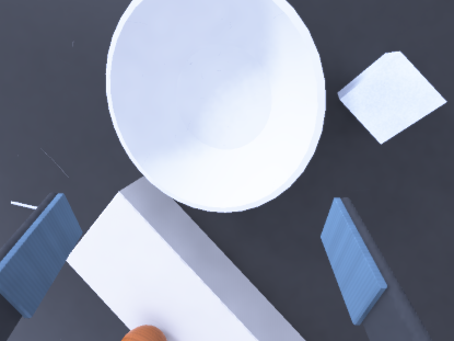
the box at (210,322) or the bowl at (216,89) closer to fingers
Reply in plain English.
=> The bowl — that one's closer.
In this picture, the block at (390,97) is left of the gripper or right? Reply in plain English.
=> Pretty sure it's right.
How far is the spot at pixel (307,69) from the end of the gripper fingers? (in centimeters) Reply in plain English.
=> 7.4 centimeters.
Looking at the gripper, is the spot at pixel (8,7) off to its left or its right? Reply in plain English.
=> The answer is left.
